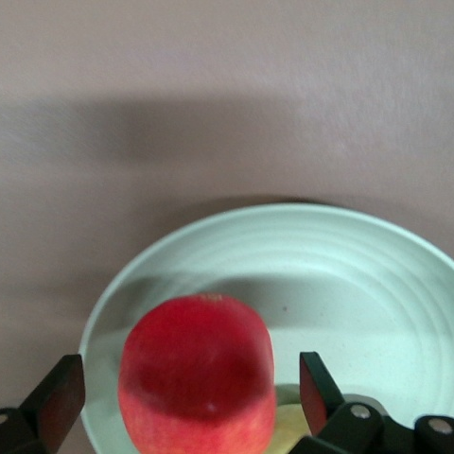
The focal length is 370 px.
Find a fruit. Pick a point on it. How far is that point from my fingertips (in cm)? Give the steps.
Where the fingertips would meet: at (192, 361), depth ≈ 16.4 cm
Fruit: at (198, 374), depth ≈ 14.7 cm
Ahead = object depth - fingertip depth = 14.7 - 16.4 = -1.7 cm
Right of the fingertips ≈ 0.4 cm
Down from the fingertips ≈ -0.1 cm
Distance = √(ahead² + right² + down²) = √((-1.7)² + 0.4² + (-0.1)²) = 1.7 cm
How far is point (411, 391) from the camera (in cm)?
20.5
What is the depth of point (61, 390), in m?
0.127
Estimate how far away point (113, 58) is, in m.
0.176
